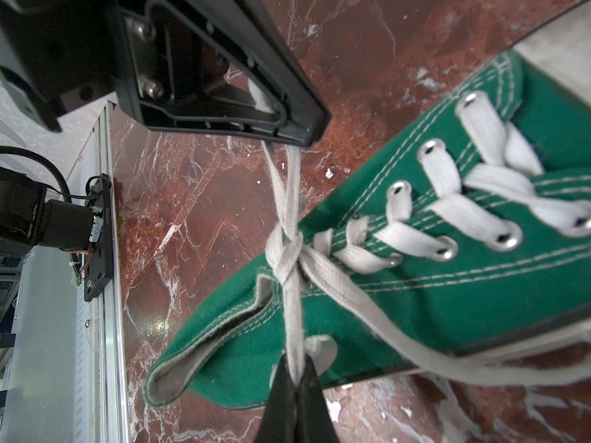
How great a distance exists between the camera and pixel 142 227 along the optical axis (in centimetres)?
31.4

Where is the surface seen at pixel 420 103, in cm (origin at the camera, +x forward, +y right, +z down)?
(14.0, 6.9, -6.1)

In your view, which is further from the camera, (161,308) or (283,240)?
(161,308)

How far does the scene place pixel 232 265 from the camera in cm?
20.1

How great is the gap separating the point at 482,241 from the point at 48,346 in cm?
62.5

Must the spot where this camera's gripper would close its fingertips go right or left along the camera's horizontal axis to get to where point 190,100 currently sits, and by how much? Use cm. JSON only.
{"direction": "left", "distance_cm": 4.6}

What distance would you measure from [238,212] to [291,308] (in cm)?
13.9

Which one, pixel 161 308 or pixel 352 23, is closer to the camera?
pixel 352 23

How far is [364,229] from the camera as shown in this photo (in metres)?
0.09

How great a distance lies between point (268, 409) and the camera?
0.07m

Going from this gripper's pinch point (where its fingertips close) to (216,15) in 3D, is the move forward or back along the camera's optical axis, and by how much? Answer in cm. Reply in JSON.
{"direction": "back", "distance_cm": 1.7}

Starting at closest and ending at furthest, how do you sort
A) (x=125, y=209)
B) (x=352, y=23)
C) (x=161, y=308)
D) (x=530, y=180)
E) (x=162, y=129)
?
(x=530, y=180) < (x=162, y=129) < (x=352, y=23) < (x=161, y=308) < (x=125, y=209)

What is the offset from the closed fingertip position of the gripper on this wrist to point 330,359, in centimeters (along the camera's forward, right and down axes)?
(0.7, 1.6, 0.1)

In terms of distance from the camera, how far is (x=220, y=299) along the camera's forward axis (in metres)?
0.13

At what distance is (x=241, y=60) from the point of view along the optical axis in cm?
8.6

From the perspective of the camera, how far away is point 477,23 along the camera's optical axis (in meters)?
0.13

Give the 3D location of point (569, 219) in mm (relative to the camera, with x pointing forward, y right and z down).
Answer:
(69, 74, -1)

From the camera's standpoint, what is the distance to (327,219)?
0.11 m

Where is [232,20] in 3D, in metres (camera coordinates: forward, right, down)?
(0.079, -0.020, -0.059)

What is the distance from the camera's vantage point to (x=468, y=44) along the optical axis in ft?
0.43

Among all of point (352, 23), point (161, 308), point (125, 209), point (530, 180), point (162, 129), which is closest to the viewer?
point (530, 180)

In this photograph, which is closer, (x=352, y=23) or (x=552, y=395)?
(x=552, y=395)

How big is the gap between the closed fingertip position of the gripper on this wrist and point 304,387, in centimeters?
2.1

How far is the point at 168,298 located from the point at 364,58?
0.839ft

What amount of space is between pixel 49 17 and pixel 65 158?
69.9 cm

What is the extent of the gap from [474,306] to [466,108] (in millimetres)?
64

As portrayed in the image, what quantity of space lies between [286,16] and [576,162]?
0.789 feet
